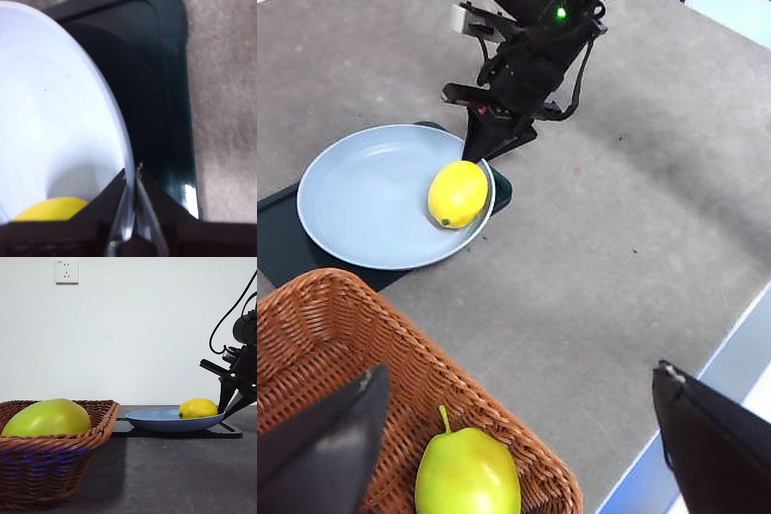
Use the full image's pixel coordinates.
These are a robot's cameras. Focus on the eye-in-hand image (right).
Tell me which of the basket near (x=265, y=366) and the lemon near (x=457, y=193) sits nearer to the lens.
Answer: The basket
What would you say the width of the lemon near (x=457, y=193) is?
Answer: 2.2 in
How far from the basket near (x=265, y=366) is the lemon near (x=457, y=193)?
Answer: 9.3 in
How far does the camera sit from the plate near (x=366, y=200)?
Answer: 23.2 in
